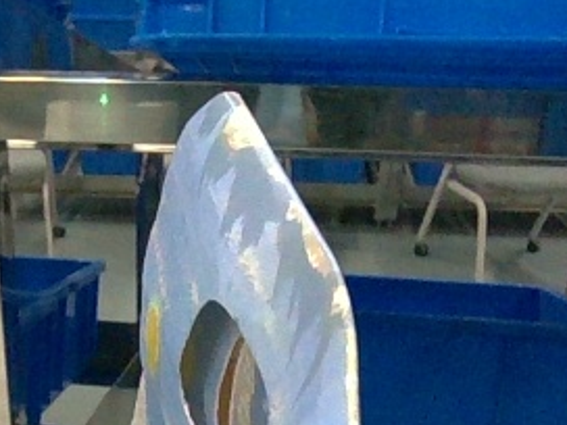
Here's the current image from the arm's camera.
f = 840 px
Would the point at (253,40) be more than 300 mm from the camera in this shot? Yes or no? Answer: yes
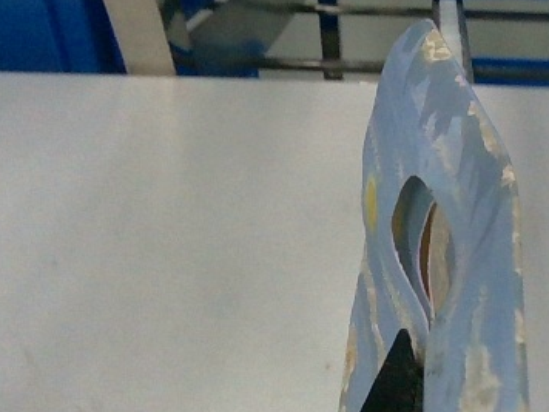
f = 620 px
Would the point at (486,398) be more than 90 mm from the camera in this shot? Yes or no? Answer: no
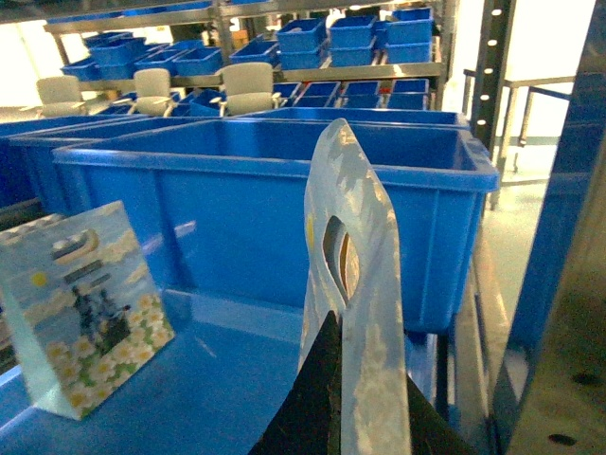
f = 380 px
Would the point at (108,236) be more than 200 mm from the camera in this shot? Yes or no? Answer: yes
